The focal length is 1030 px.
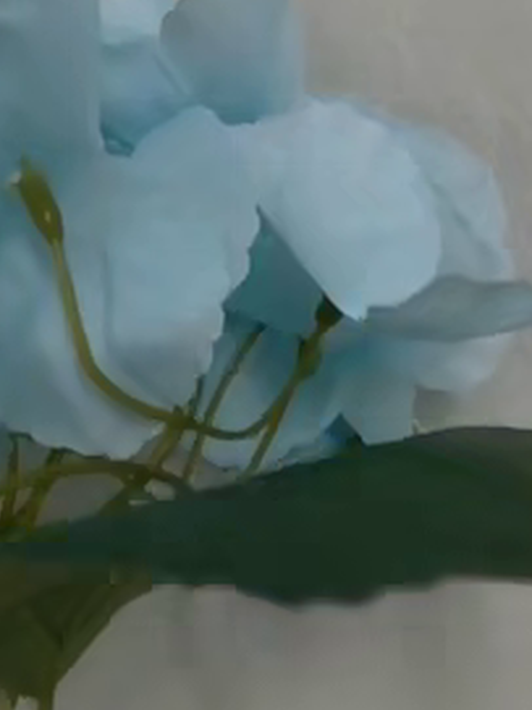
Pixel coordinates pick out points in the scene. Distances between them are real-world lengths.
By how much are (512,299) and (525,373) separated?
0.118ft

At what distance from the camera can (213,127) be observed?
0.13 metres

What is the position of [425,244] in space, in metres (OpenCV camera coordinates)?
(0.020, -0.013, 0.134)

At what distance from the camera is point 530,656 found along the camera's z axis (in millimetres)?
175

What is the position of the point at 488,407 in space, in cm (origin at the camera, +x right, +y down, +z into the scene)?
(3.7, 0.9, 17.8)

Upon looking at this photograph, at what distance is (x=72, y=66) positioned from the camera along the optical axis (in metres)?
0.12

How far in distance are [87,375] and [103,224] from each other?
18 millimetres

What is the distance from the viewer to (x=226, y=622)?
0.18 m

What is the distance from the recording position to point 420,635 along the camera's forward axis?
0.585 ft

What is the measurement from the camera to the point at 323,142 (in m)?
0.14

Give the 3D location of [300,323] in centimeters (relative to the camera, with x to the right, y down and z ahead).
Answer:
(0.5, -0.4, 14.6)

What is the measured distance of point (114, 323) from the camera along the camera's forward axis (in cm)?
12.4

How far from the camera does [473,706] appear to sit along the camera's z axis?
0.18m

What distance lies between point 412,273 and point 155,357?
0.03 metres

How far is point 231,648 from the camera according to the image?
18.3 cm
